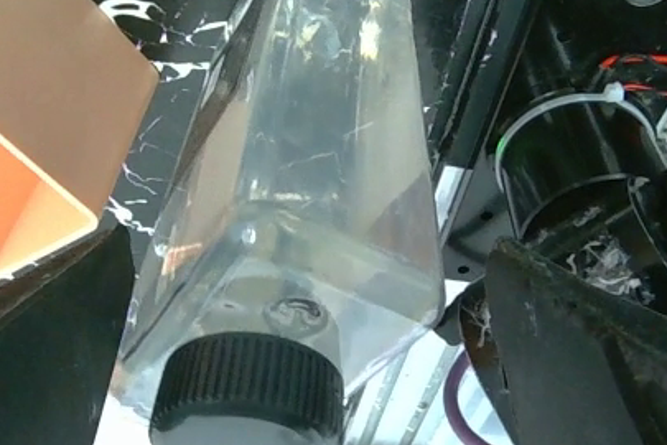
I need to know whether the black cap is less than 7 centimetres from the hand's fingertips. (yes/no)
Yes.
